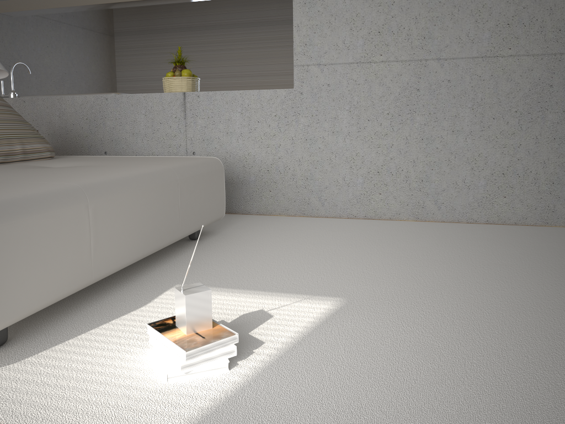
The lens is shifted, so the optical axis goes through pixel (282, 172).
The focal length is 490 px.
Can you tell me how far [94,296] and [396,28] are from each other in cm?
270

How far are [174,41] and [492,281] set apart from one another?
7.35 m

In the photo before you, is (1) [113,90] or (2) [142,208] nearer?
(2) [142,208]

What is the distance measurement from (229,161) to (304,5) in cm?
136

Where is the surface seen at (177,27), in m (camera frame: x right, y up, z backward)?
(-1.81, 2.50, -8.41)

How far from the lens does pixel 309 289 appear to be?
7.27 ft

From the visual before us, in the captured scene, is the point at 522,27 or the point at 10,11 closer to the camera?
the point at 522,27

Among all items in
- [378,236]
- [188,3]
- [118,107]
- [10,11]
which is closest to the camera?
[378,236]

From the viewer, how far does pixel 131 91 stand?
28.8 ft

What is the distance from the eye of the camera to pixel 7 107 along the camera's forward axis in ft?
10.8

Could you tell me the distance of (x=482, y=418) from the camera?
4.07ft

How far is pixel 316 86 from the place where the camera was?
148 inches

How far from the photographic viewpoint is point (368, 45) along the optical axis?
143 inches

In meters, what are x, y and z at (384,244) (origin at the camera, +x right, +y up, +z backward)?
(0.62, -0.44, -2.98)

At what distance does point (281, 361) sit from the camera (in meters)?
1.55

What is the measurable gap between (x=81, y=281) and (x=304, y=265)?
112 cm

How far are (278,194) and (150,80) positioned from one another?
5562 millimetres

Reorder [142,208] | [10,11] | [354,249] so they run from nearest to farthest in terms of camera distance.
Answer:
[142,208]
[354,249]
[10,11]

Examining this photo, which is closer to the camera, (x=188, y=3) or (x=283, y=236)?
(x=283, y=236)

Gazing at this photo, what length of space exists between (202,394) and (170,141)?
3.00 m

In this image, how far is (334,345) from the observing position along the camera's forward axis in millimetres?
1658

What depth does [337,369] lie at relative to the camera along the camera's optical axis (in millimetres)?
1499

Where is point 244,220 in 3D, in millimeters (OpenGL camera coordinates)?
(-297, -368, -3772)
